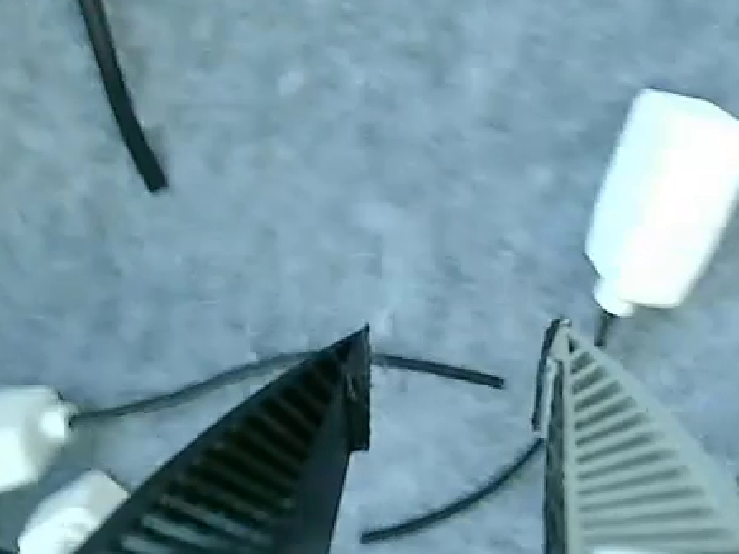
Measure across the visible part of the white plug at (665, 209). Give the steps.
Physical size ≈ 3.2 cm
Endpoints: (604, 180), (722, 237)
Apparent size = sqrt((722 - 604)^2 + (237 - 180)^2) = 131 px
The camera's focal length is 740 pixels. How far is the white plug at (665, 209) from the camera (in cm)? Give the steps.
Depth = focal length * physical size / apparent size = 740 * 3.2 / 131 = 18.1 cm
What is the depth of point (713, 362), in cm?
22.4
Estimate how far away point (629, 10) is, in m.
0.177
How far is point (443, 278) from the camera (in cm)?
21.0
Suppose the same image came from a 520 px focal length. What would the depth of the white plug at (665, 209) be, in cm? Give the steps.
Depth = focal length * physical size / apparent size = 520 * 3.2 / 131 = 12.7 cm
